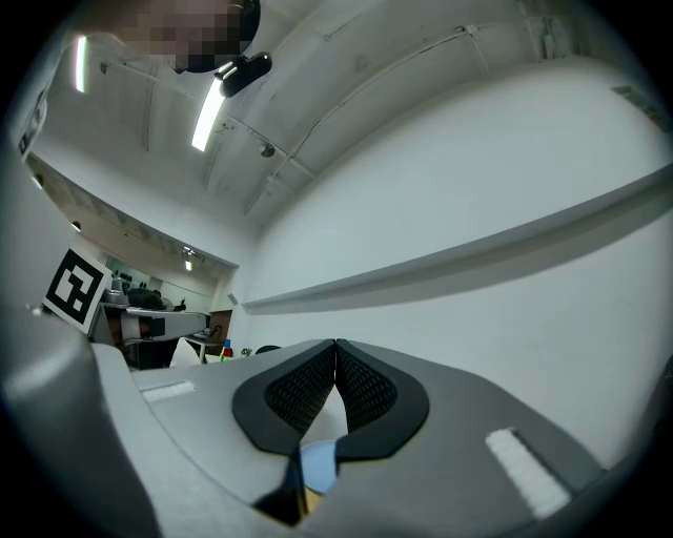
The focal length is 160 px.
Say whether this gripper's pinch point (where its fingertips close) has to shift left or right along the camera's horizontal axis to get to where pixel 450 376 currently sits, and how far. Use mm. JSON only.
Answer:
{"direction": "right", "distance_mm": 60}

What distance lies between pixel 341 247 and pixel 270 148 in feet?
4.76

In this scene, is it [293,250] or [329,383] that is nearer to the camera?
[329,383]

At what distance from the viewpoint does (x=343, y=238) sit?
1.07m

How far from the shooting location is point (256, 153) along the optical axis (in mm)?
1820

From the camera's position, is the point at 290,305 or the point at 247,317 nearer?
the point at 290,305

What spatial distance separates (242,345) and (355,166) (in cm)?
277.5

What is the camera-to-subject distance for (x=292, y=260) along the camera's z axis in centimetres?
149.2

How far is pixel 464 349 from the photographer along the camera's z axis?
0.50 m

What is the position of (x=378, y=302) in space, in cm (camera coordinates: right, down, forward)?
(23.3, 23.0, 88.9)

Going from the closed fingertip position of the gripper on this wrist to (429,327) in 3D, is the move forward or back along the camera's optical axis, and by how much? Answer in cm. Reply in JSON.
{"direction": "forward", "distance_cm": 53.4}

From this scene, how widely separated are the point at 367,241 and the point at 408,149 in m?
0.79

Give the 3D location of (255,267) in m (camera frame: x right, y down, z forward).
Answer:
(-1.339, 0.080, 2.392)

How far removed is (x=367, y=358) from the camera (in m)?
0.08

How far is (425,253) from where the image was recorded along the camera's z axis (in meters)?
0.63

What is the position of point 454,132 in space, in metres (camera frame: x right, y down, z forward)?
(0.762, -0.847, 0.714)

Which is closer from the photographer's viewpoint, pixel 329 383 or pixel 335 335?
pixel 329 383

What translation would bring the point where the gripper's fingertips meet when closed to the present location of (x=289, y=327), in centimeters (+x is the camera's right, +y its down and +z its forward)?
(-44.4, 55.6, 128.5)

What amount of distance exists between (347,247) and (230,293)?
7.453ft

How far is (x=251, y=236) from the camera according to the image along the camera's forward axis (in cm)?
283.3

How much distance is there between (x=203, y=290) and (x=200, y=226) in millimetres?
4276

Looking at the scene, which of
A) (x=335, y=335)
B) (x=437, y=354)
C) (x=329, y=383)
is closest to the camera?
(x=329, y=383)

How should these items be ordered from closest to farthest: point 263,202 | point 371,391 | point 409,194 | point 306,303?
point 371,391
point 409,194
point 306,303
point 263,202

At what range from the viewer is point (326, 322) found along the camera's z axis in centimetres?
110.4

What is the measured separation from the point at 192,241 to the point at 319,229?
2.28m

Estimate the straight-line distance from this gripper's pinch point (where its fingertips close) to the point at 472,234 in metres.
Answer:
0.69

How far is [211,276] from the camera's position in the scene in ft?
17.29
